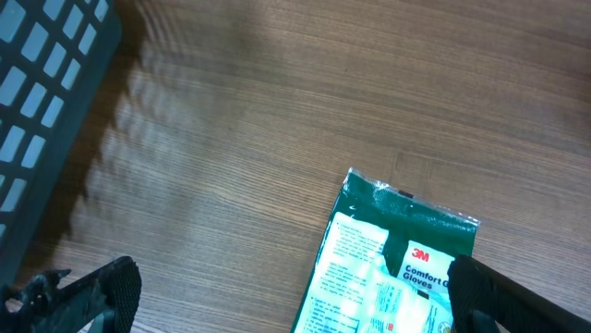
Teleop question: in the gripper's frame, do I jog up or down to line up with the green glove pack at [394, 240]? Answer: down
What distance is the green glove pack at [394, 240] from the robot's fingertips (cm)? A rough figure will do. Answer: 20 cm
